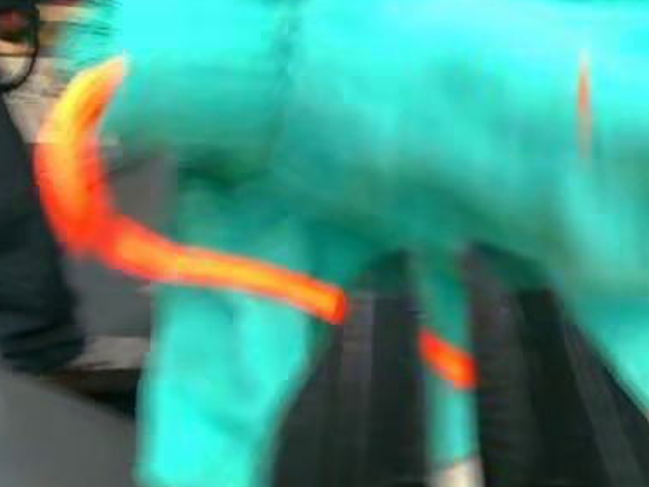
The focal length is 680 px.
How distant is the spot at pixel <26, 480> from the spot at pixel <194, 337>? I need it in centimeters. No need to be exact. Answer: 26 centimeters.
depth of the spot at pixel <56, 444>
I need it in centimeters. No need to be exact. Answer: 37 centimeters.
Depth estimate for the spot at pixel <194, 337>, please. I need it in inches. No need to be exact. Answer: 5 inches.
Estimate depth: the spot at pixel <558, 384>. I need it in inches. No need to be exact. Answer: 3 inches.
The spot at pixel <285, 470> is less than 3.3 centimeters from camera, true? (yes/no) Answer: No.
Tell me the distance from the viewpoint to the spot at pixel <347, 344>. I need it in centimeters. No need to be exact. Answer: 7 centimeters.
